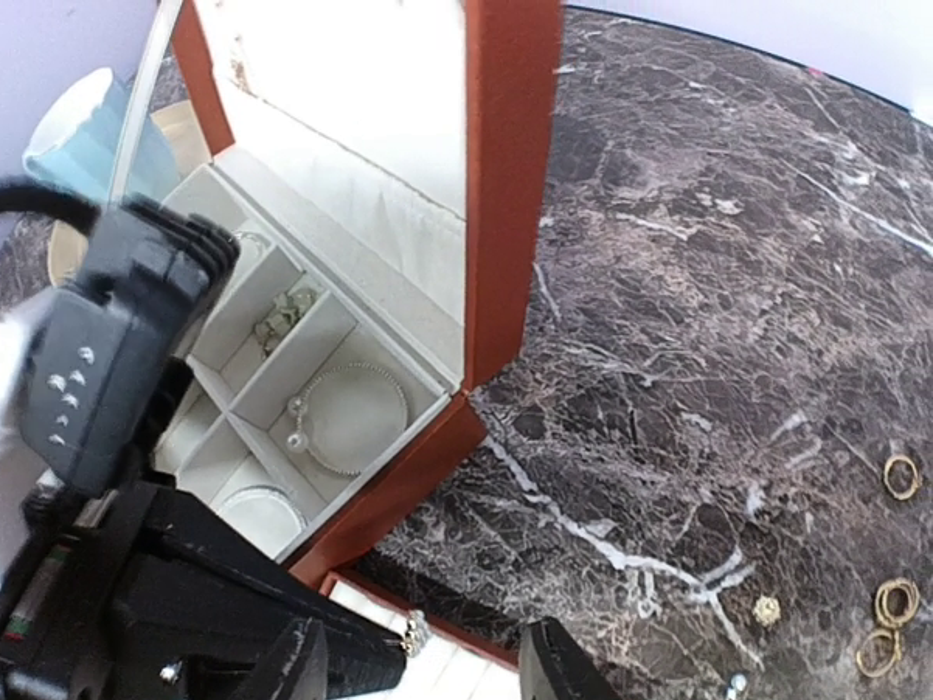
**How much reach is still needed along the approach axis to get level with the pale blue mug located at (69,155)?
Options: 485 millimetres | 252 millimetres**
252 millimetres

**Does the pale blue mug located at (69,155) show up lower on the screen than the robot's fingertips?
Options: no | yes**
no

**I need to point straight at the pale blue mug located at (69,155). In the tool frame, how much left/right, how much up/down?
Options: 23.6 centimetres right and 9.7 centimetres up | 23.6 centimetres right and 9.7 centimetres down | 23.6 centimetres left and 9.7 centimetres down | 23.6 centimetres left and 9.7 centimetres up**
23.6 centimetres left and 9.7 centimetres up

